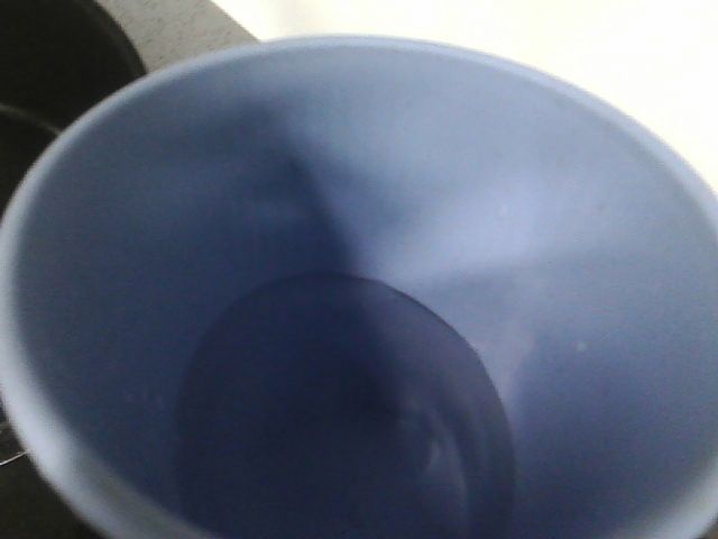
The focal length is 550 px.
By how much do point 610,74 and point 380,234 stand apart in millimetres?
236

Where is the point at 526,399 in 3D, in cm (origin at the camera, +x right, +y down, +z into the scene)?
(2.9, 2.4, 9.4)

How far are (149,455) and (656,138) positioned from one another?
0.083 meters

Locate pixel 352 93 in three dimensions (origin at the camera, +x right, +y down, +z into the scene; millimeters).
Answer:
(-1, -29, 98)

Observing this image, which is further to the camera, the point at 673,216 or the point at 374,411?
the point at 374,411

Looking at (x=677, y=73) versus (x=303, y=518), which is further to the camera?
(x=677, y=73)

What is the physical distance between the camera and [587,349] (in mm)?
80

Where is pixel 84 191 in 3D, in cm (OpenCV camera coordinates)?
(-3.7, -0.9, 7.5)

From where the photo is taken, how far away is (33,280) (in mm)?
62

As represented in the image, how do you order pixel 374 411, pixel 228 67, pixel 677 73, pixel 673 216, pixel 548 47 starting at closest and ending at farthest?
pixel 673 216 → pixel 228 67 → pixel 374 411 → pixel 677 73 → pixel 548 47

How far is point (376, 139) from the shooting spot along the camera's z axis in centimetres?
10.3

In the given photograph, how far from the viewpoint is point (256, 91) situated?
0.093 metres

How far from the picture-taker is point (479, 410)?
0.093 metres

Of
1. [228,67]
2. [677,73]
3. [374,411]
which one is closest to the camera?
[228,67]

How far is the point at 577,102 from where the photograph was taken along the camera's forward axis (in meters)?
0.081

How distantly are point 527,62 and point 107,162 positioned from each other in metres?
0.283

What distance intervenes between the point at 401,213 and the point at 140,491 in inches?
2.63

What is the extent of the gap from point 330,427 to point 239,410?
23 millimetres

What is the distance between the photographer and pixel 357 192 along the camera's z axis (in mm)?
110

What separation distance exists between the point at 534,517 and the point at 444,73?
2.64 inches

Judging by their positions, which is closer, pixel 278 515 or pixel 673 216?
pixel 673 216

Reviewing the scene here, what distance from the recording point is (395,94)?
0.320ft

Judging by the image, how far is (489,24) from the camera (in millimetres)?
312
